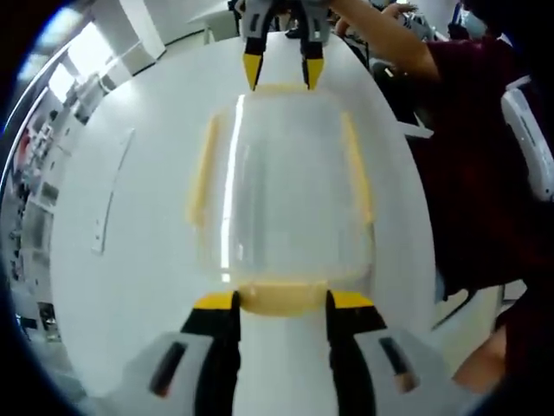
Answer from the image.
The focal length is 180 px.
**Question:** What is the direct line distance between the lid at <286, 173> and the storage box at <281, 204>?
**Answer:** ~4.1 cm.

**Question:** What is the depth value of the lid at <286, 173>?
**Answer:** ~22.4 cm.

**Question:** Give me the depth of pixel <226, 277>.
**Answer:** ~20.6 cm.

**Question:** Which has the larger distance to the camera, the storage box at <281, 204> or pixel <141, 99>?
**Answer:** Pixel <141, 99>.

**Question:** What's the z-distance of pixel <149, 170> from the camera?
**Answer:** ~27.1 cm.

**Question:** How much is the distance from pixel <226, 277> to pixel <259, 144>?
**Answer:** ~18.2 cm.

